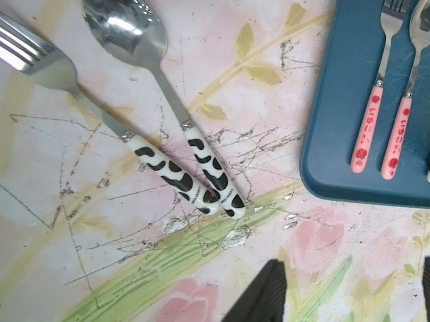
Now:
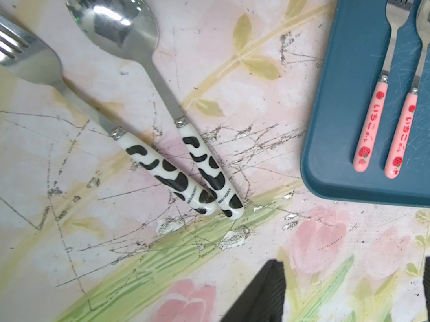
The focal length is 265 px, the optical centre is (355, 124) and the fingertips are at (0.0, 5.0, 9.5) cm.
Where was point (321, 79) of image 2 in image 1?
[319, 84]
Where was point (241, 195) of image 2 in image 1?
[243, 195]
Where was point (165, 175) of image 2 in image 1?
[171, 176]
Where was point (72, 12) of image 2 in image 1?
[88, 23]
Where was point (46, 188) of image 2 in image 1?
[58, 188]
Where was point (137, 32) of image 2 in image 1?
[147, 41]
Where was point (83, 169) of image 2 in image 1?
[94, 170]
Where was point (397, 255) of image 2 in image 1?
[394, 255]
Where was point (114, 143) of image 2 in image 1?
[123, 145]
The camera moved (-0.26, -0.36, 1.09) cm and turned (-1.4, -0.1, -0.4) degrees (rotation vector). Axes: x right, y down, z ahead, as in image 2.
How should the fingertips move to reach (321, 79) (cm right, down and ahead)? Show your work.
Match in image 1: (319, 84)
Lens distortion: small
Corrected for the turn = (319, 84) rotated by (1.4, 0.1, 0.4) degrees = (320, 77)
Shift in y = 77 - 79 = -2 px, too small to triangulate
Estimated depth ≈ 21.7 cm
Right of the camera ≈ -2.7 cm
Down from the camera ≈ -3.5 cm
Offset = (right, down, depth) - fingertips = (-2.7, -3.5, 21.7) - (0.0, 5.0, 9.5) = (-2.7, -8.5, 12.2) cm
Between the fingers? no
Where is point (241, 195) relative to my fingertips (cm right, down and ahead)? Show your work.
Match in image 1: (243, 195)
Lens distortion: small
Corrected for the turn = (243, 195) rotated by (1.4, 0.1, 0.4) degrees = (244, 187)
Shift in y = 187 - 195 = -8 px, too small to triangulate
Estimated depth ≈ 22.8 cm
Right of the camera ≈ -9.8 cm
Down from the camera ≈ 5.7 cm
Offset = (right, down, depth) - fingertips = (-9.8, 5.7, 22.8) - (0.0, 5.0, 9.5) = (-9.8, 0.7, 13.3) cm
Between the fingers? no
